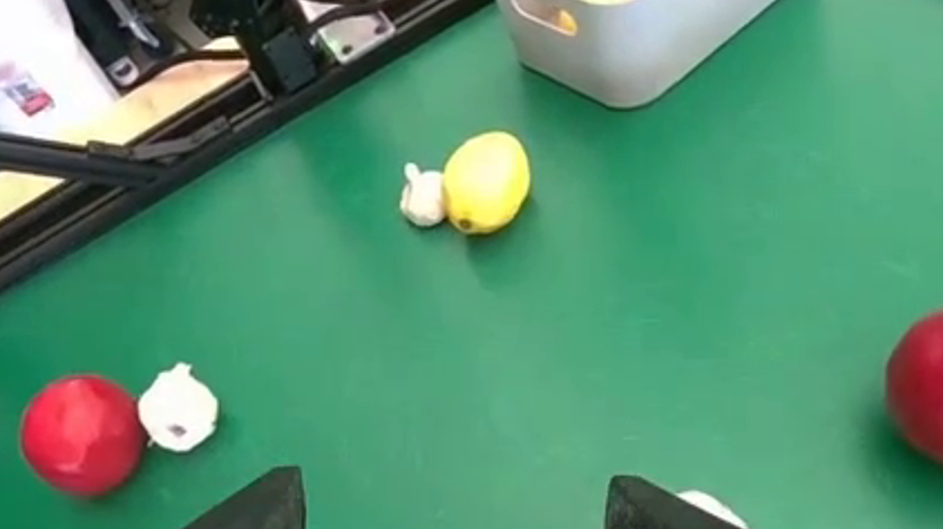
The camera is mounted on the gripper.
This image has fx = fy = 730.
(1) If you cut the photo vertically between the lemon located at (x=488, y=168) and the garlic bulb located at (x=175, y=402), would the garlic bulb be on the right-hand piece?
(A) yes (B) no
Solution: (B) no
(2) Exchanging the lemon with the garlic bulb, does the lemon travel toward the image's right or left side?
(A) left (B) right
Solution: (A) left
